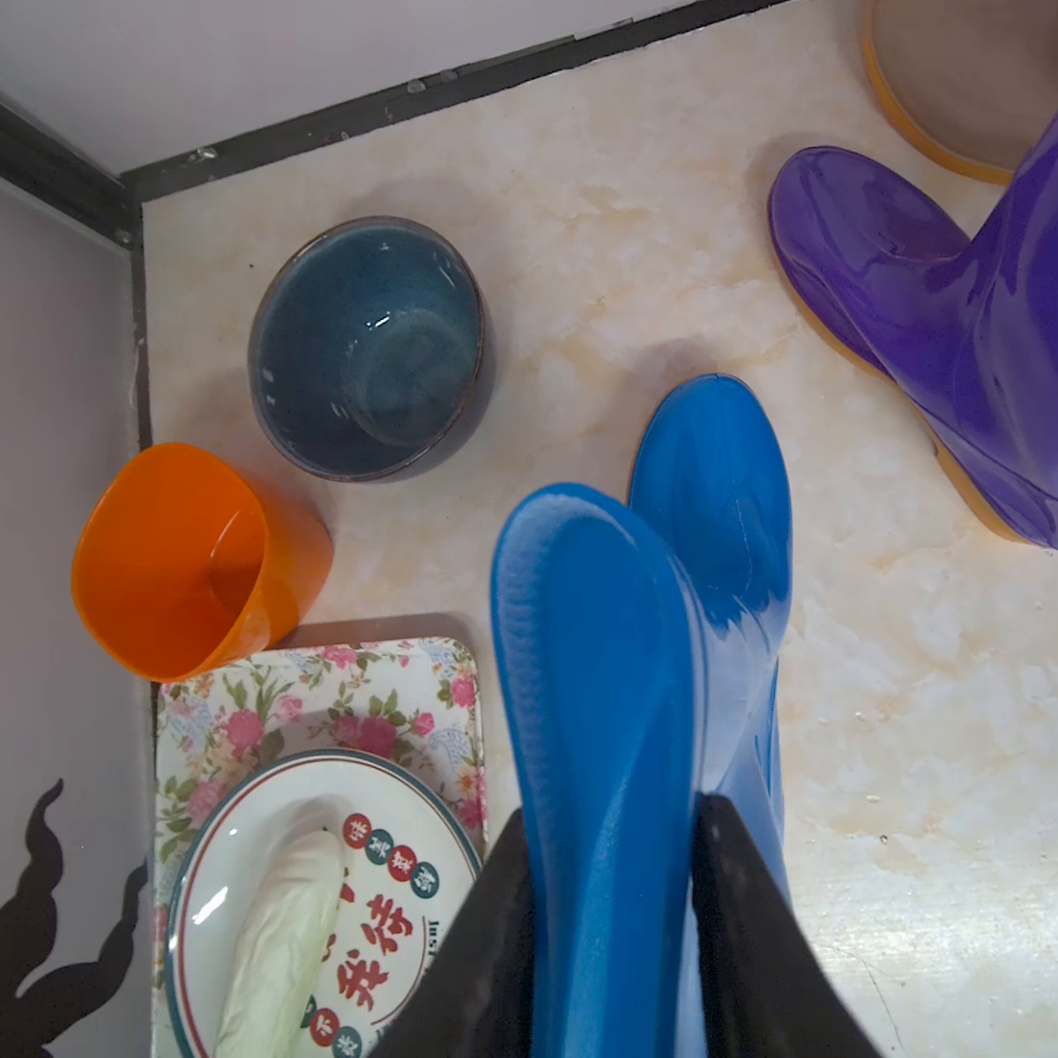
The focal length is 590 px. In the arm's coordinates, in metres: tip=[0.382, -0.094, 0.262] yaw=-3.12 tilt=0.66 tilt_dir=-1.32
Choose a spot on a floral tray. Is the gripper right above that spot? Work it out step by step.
Floral tray: at (385, 699)
Spot straight below the gripper: (612, 841)
Error right in the picture ≈ -0.185 m
Error up in the picture ≈ -0.014 m, ignoring height (the point only appears above the landing spot because of the viewpoint)
Picture right, in the arm's axes = (cos(yaw), sin(yaw)) = (cos(-3.12), sin(-3.12)) = (-1.000, -0.022)
Picture up, in the arm's axes = (-sin(yaw), cos(yaw)) = (0.022, -1.000)
Move = error right × picture right + error up × picture up = -0.185 × (-1.000, -0.022) + (-0.014) × (0.022, -1.000) = (0.185, 0.018) m
New position = tip + move = (0.382, -0.094) + (0.185, 0.018) = (0.567, -0.076) m
Length of the move = √(0.185² + 0.018²) = 0.186 m
Lined up (within 0.02 m)? 0.186 ≥ 0.02, so no
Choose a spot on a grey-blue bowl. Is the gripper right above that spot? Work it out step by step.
Grey-blue bowl: at (368, 346)
Spot straight below the gripper: (612, 841)
Error right in the picture ≈ -0.195 m
Error up in the picture ≈ 0.191 m
Picture right, in the arm's axes = (cos(yaw), sin(yaw)) = (cos(-3.12), sin(-3.12)) = (-1.000, -0.022)
Picture up, in the arm's axes = (-sin(yaw), cos(yaw)) = (0.022, -1.000)
Move = error right × picture right + error up × picture up = -0.195 × (-1.000, -0.022) + 0.191 × (0.022, -1.000) = (0.199, -0.187) m
New position = tip + move = (0.382, -0.094) + (0.199, -0.187) = (0.581, -0.281) m
Length of the move = √(0.199² + (-0.187)²) = 0.273 m
Lined up (within 0.02 m)? 0.273 ≥ 0.02, so no
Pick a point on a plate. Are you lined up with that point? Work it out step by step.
Plate: at (344, 791)
Spot straight below the gripper: (612, 841)
Error right in the picture ≈ -0.203 m
Error up in the picture ≈ -0.062 m, ignoring height (the point only appears above the landing spot because of the viewpoint)
Picture right, in the arm's axes = (cos(yaw), sin(yaw)) = (cos(-3.12), sin(-3.12)) = (-1.000, -0.022)
Picture up, in the arm's axes = (-sin(yaw), cos(yaw)) = (0.022, -1.000)
Move = error right × picture right + error up × picture up = -0.203 × (-1.000, -0.022) + (-0.062) × (0.022, -1.000) = (0.202, 0.066) m
New position = tip + move = (0.382, -0.094) + (0.202, 0.066) = (0.584, -0.028) m
Length of the move = √(0.202² + 0.066²) = 0.213 m
Lined up (within 0.02 m)? 0.213 ≥ 0.02, so no
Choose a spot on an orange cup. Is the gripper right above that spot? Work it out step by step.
Orange cup: at (203, 556)
Spot straight below the gripper: (612, 841)
Error right in the picture ≈ -0.313 m
Error up in the picture ≈ 0.071 m
Picture right, in the arm's axes = (cos(yaw), sin(yaw)) = (cos(-3.12), sin(-3.12)) = (-1.000, -0.022)
Picture up, in the arm's axes = (-sin(yaw), cos(yaw)) = (0.022, -1.000)
Move = error right × picture right + error up × picture up = -0.313 × (-1.000, -0.022) + 0.071 × (0.022, -1.000) = (0.315, -0.064) m
New position = tip + move = (0.382, -0.094) + (0.315, -0.064) = (0.697, -0.158) m
Length of the move = √(0.315² + (-0.064)²) = 0.321 m
Lined up (within 0.02 m)? 0.321 ≥ 0.02, so no
